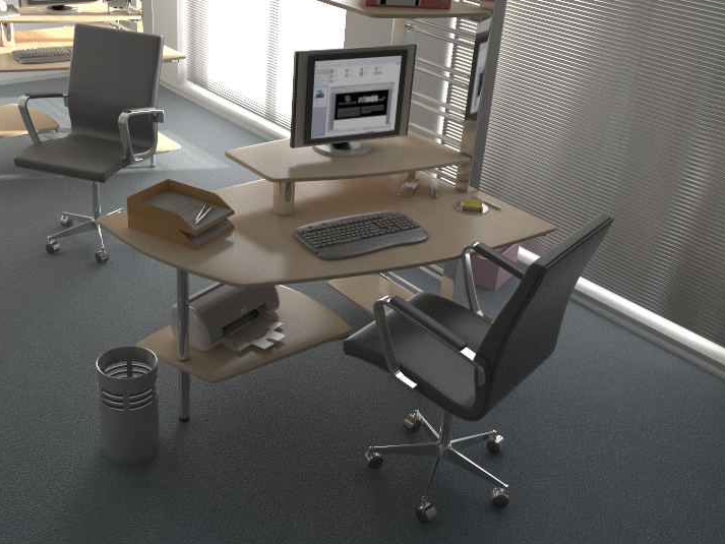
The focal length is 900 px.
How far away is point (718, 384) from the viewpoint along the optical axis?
397 centimetres

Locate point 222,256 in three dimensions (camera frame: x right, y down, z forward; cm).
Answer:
(-48, -5, 307)

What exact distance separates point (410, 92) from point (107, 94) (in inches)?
69.0

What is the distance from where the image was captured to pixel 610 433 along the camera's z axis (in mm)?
3589

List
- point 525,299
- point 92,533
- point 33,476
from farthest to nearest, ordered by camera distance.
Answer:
1. point 33,476
2. point 92,533
3. point 525,299

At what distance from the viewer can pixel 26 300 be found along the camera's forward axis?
4110mm

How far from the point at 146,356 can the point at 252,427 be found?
513 millimetres

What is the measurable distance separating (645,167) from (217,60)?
3.63 m

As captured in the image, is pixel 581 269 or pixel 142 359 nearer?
pixel 581 269

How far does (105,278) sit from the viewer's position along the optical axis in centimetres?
436

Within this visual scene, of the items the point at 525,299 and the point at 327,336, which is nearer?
the point at 525,299

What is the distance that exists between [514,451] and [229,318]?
1185 millimetres

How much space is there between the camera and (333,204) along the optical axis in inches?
139

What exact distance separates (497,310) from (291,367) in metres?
1.14

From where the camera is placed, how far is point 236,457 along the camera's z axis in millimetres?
3267

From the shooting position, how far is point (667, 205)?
4108 mm

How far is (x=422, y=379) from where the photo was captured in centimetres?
289

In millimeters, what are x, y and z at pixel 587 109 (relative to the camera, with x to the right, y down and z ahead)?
(1061, -770, 4305)

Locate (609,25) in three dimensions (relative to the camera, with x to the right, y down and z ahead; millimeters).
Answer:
(1111, -1109, 4101)

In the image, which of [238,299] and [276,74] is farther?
[276,74]

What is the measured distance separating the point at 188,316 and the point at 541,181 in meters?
2.17

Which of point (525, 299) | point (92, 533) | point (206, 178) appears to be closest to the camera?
point (525, 299)

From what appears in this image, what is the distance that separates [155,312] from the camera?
411 centimetres
